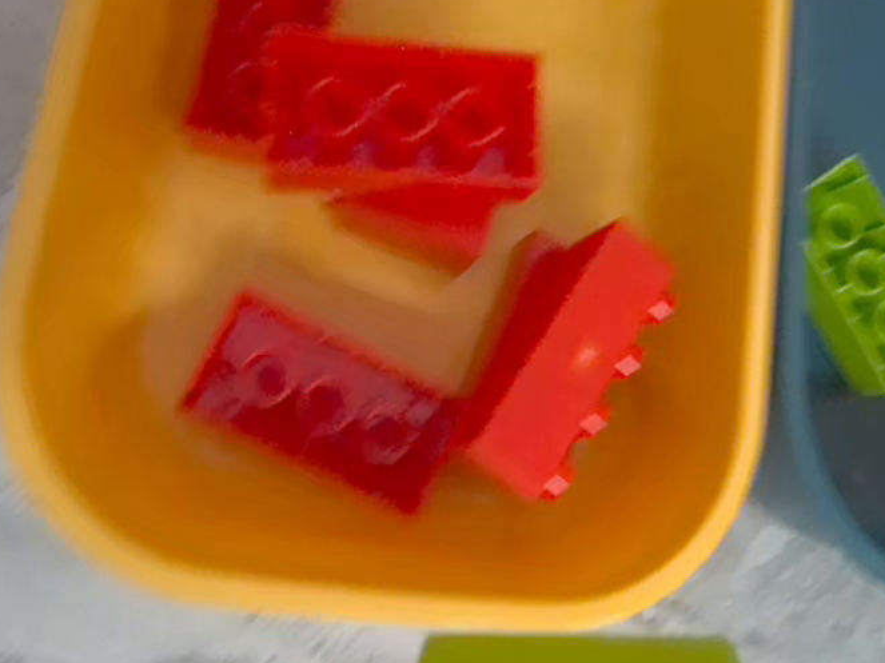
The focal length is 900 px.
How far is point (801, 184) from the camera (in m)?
0.226
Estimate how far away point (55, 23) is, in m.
0.243
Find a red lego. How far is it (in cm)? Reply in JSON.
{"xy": [292, 388], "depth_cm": 21.9}
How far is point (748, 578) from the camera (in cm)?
27.3
